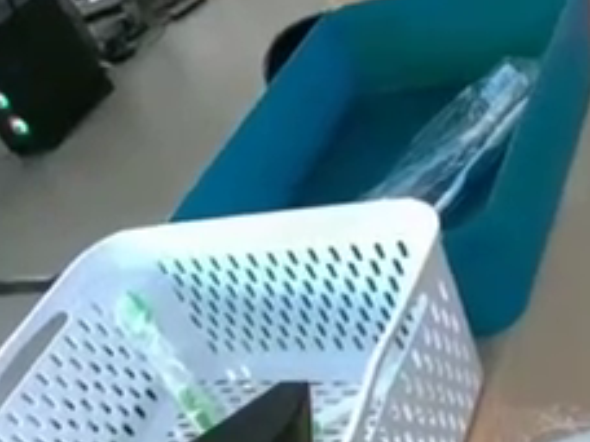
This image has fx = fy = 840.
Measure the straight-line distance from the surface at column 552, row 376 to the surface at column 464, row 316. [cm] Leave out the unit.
4.7

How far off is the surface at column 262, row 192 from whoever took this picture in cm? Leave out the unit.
50.9

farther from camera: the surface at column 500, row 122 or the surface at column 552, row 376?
surface at column 500, row 122

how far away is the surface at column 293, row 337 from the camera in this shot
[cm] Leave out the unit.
40.1

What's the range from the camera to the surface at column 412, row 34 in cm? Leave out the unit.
56.3

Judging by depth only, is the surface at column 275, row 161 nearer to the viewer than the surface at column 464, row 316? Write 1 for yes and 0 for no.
0

